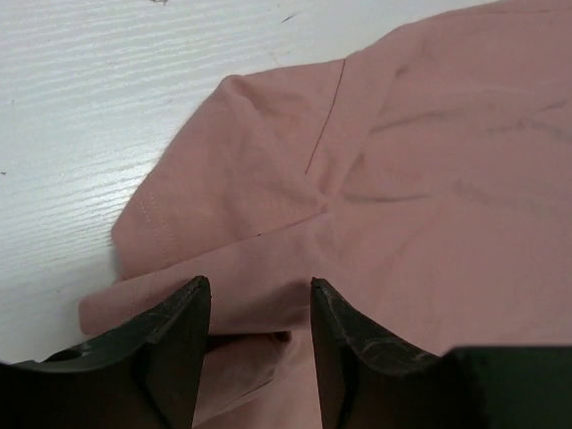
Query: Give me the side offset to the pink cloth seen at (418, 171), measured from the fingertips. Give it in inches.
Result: 4 right
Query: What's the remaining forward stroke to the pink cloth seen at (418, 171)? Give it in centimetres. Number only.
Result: 10
